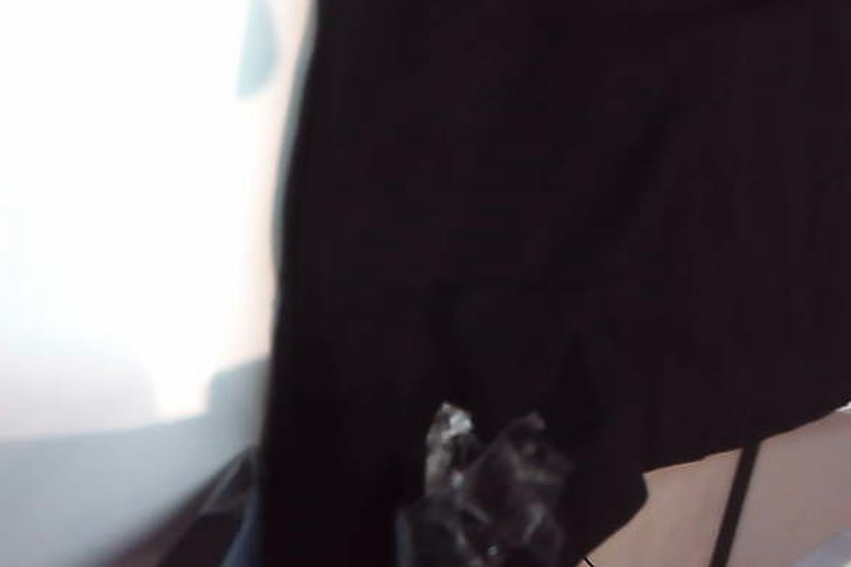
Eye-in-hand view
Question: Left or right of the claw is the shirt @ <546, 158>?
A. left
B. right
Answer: B

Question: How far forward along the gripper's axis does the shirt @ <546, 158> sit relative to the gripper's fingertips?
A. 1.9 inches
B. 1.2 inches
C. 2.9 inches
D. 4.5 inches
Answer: C

